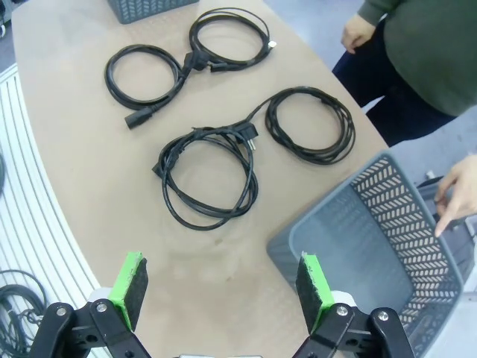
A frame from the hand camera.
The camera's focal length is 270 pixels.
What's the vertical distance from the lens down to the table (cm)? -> The camera is at 40.9 cm.
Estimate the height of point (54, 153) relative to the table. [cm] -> It's 0.0 cm up.
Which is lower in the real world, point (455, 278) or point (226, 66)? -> It's point (226, 66).
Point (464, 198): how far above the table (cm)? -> Its height is 16.6 cm.
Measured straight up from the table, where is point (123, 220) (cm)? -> Its height is 0.0 cm.
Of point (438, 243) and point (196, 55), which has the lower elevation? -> It's point (196, 55).
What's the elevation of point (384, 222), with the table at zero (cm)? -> Its height is 2.3 cm.
